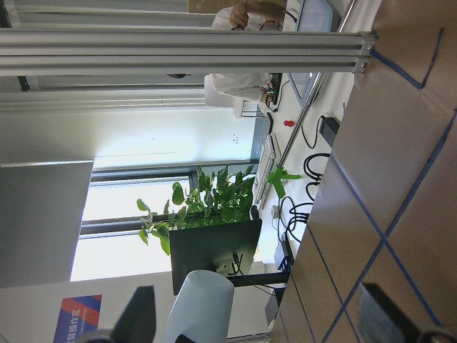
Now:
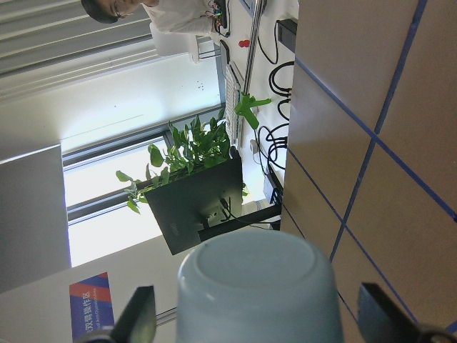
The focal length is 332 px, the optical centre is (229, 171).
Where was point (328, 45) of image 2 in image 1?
[360, 153]
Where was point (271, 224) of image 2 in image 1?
[275, 289]
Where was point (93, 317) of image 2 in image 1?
[76, 337]
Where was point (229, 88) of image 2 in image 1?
[265, 155]
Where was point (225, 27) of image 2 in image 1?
[274, 104]
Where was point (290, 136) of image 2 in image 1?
[312, 215]
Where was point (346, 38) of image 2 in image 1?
[375, 154]
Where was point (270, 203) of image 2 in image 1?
[278, 269]
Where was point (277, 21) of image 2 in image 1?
[322, 116]
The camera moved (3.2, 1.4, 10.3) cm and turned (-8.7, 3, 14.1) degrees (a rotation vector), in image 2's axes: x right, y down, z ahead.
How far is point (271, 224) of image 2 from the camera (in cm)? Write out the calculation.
Match in image 1: (275, 289)
Lens distortion: small
With the camera's turn undone = (275, 289) rotated by (8.7, -3, -14.1) degrees = (276, 223)
Parallax in x = 276 − 271 = 5 px, too small to triangulate
Depth ≈ 122.4 cm
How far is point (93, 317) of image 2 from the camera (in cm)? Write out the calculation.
Match in image 1: (76, 337)
Lens distortion: small
With the camera's turn undone = (76, 337) rotated by (8.7, -3, -14.1) degrees = (103, 313)
Parallax in x = 103 − 93 = 10 px
Pixels from centre = 103 − 229 = -126 px
Depth = (focal length × move right − pixels from centre × move ahead) / parallax = (332 × 3.2 − (-126) × 10.3) / 10 = (1062.4 − (-1297.8)) / 10 = 2360.2 / 10 = 236.0 cm
